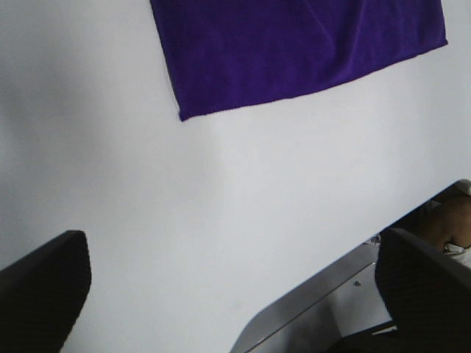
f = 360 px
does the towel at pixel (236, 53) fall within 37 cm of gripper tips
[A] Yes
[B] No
[A]
